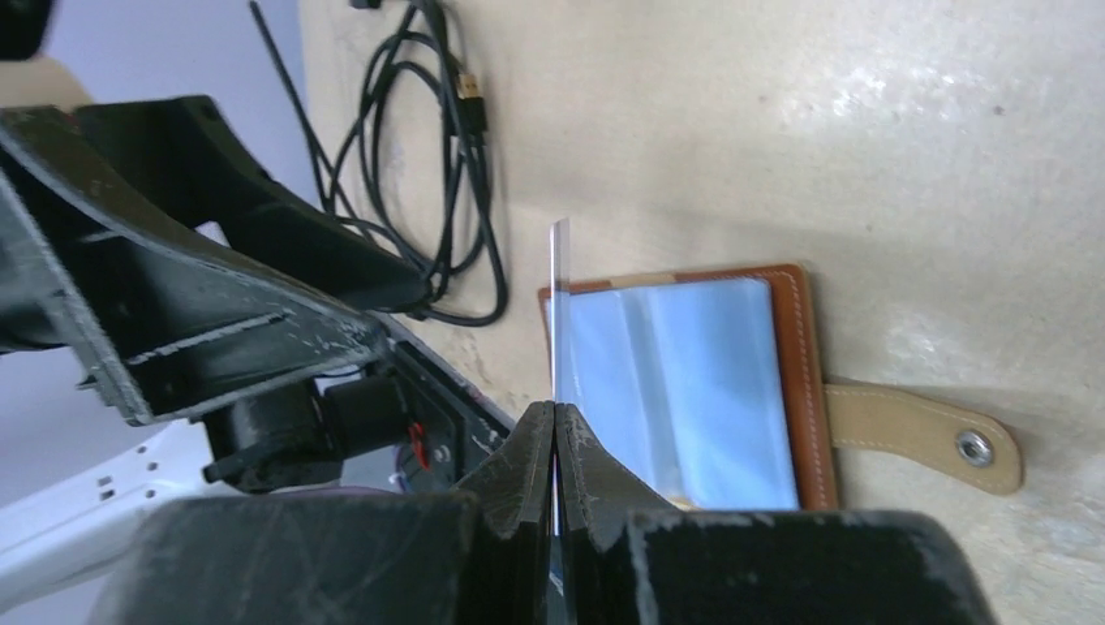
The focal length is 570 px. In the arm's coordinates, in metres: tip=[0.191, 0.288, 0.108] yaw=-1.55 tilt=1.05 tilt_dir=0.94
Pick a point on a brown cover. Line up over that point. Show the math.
Brown cover: pixel (792, 302)
Spot straight below the gripper: (750, 360)
Offset right in the image ≈ 0.009 m
Offset up in the image ≈ 0.022 m
Image right, in the arm's axes = (cos(yaw), sin(yaw)) = (cos(-1.55), sin(-1.55)) = (0.021, -1.000)
Image up, in the arm's axes = (-sin(yaw), cos(yaw)) = (1.000, 0.021)
Move = offset right × image right + offset up × image up = 0.009 × (0.021, -1.000) + 0.022 × (1.000, 0.021) = (0.022, -0.009) m
New position = tip + move = (0.191, 0.288) + (0.022, -0.009) = (0.213, 0.279) m
Distance to move = √(0.022² + (-0.009)²) = 0.024 m
Lined up to begin with (within 0.02 m)? 0.024 ≥ 0.02, so no
